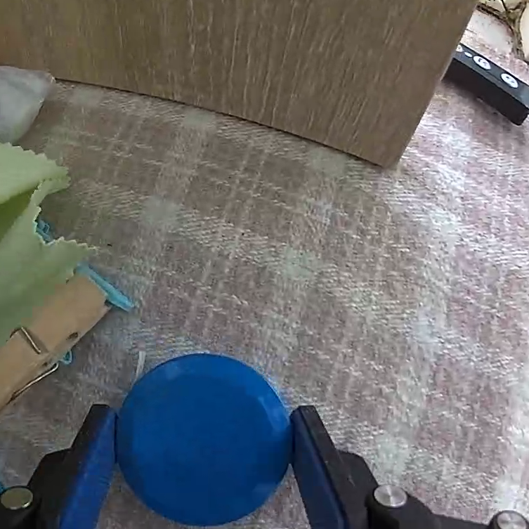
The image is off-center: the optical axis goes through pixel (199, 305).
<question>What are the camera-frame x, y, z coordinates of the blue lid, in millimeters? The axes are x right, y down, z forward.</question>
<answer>0, 30, 101</answer>
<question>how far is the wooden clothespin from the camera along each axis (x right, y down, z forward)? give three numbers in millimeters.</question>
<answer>-33, 2, 103</answer>
